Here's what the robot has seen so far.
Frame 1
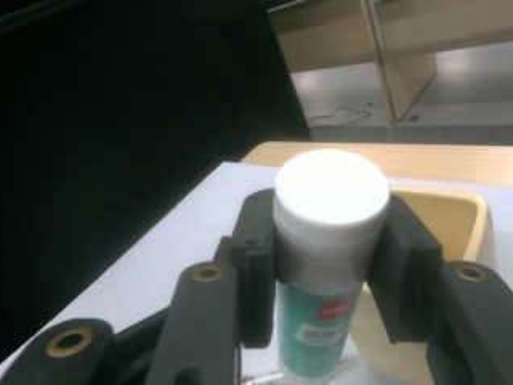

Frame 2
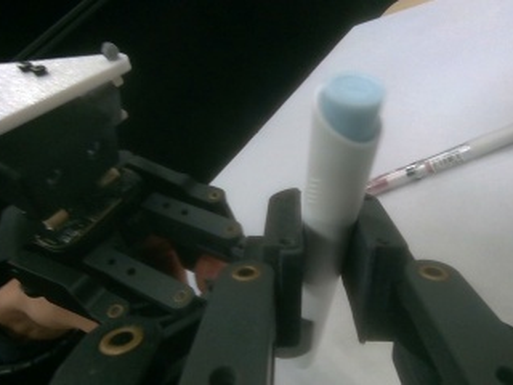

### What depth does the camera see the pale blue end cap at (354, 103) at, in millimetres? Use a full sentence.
From the lens, the pale blue end cap at (354, 103) is about 61mm away.

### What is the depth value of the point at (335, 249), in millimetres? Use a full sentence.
The camera depth at the point at (335, 249) is 87mm.

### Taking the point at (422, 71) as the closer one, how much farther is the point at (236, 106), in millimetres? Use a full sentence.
How much farther the point at (236, 106) is than the point at (422, 71) from the camera: 922mm.

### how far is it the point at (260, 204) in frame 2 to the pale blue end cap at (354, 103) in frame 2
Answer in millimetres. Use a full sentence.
The point at (260, 204) in frame 2 and the pale blue end cap at (354, 103) in frame 2 are 307mm apart.

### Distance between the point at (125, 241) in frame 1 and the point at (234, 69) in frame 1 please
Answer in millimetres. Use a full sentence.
The point at (234, 69) in frame 1 lies at a distance from the point at (125, 241) in frame 1 of about 790mm.

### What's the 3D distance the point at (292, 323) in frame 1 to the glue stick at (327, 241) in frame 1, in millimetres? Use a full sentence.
The point at (292, 323) in frame 1 and the glue stick at (327, 241) in frame 1 sit about 42mm from each other.

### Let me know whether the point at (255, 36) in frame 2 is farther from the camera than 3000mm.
No

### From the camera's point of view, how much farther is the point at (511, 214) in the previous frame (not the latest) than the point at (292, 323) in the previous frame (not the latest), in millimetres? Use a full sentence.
The additional distance from the camera to the point at (511, 214) in the previous frame (not the latest), beyond the point at (292, 323) in the previous frame (not the latest), is 189mm.

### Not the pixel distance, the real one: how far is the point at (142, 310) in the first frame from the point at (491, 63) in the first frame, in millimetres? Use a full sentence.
Measured point to point, the point at (142, 310) in the first frame and the point at (491, 63) in the first frame are 2193mm apart.

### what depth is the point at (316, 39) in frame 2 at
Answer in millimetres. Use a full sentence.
The point at (316, 39) in frame 2 appears at a camera distance of 1305mm.

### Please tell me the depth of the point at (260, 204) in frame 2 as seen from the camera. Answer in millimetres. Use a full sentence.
From the lens, the point at (260, 204) in frame 2 is about 367mm away.

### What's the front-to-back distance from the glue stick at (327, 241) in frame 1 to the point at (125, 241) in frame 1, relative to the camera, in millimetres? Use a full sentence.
The point at (125, 241) in frame 1 is more remote from the camera than the glue stick at (327, 241) in frame 1 by 1207mm.

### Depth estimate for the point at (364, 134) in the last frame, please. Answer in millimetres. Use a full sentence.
Seen from the camera, the point at (364, 134) in the last frame lies at a depth of 65mm.

